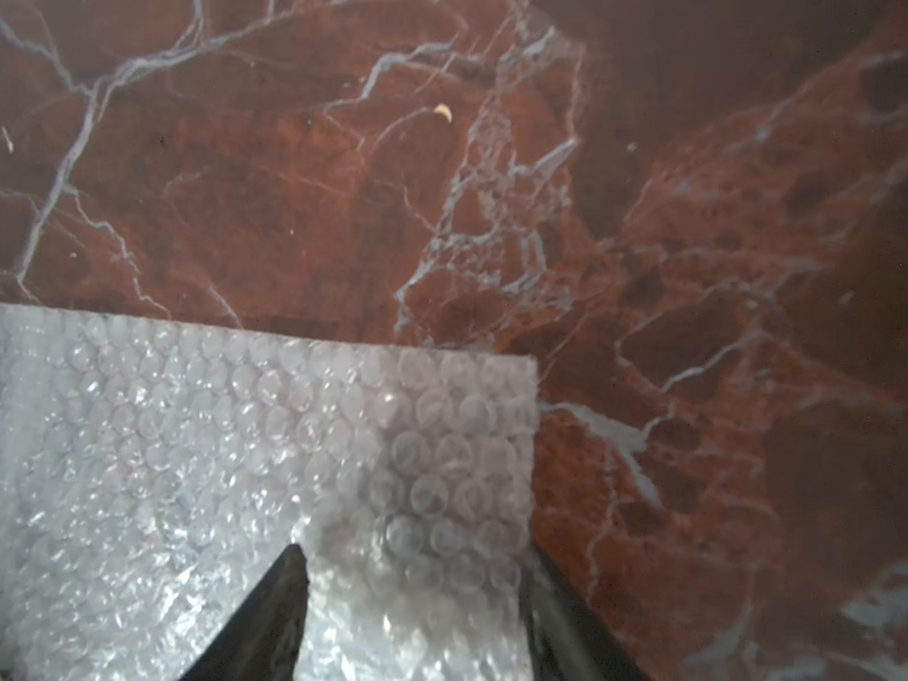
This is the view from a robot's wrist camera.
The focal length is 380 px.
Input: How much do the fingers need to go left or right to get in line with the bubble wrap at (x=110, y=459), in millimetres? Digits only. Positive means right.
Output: -106
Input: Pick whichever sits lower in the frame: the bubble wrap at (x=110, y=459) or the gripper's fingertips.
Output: the gripper's fingertips
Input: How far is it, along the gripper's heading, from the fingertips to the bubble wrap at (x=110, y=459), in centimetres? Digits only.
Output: 3.9
